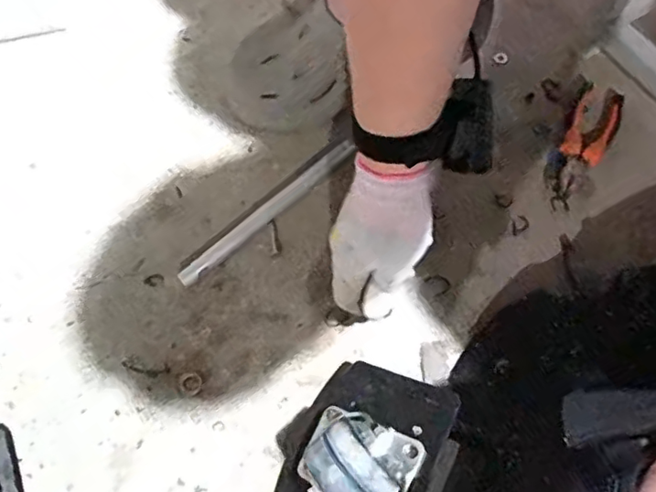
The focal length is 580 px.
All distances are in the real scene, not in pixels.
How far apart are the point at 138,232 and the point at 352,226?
27.2cm

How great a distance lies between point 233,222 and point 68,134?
0.244 m

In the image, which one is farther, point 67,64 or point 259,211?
point 67,64

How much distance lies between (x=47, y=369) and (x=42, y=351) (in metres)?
0.020

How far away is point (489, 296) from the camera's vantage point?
0.600 metres

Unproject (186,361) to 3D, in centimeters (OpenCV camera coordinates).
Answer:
(-14.1, 11.5, 57.0)

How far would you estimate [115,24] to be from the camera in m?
0.767

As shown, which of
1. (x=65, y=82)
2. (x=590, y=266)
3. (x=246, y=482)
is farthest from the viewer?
(x=65, y=82)

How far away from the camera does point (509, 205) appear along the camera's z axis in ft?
2.093

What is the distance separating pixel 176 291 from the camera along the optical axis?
0.602 m

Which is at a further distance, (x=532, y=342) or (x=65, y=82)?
(x=65, y=82)

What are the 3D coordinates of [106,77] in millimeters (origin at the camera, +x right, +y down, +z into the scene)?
(-282, -215, 726)

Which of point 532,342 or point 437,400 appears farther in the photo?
point 532,342

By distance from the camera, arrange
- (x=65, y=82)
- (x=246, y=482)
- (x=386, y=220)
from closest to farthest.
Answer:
(x=386, y=220) < (x=246, y=482) < (x=65, y=82)

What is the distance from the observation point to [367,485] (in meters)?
0.384

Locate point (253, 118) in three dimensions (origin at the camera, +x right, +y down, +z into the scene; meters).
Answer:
(-0.082, -0.141, 0.641)

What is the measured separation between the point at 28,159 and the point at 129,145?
115mm

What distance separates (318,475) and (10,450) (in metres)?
0.316

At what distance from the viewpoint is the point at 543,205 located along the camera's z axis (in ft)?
2.078

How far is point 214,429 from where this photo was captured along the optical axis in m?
0.544

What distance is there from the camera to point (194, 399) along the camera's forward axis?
555 mm

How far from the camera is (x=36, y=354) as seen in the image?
569 mm

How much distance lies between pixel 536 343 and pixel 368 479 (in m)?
0.249
